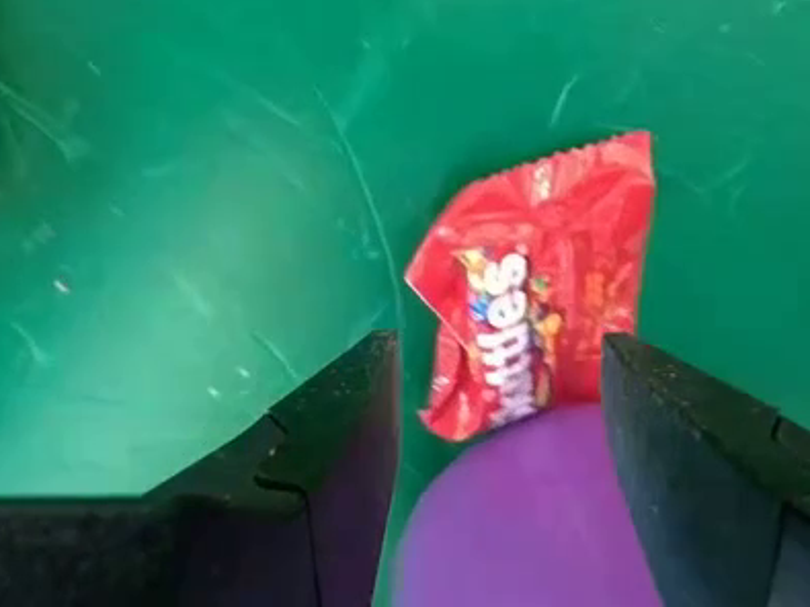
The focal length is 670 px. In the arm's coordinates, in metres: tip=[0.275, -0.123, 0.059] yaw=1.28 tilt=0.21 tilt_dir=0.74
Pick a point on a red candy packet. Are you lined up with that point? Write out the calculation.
Red candy packet: at (525, 267)
Where the gripper would land: (445, 228)
Error right in the image: about 0.019 m
Error up in the image: about -0.011 m
Image right, in the arm's axes = (cos(yaw), sin(yaw)) = (cos(1.28), sin(1.28)) = (0.287, 0.958)
Image up, in the arm's axes = (-sin(yaw), cos(yaw)) = (-0.958, 0.287)
Move = error right * image right + error up * image up = 0.019 * (0.287, 0.958) + (-0.011) * (-0.958, 0.287) = (0.016, 0.015) m
New position = tip + move = (0.275, -0.123) + (0.016, 0.015) = (0.291, -0.108) m
Length of the move = sqrt(0.016^2 + 0.015^2) = 0.022 m
Lined up (within 0.02 m)? 0.022 >= 0.02, so no
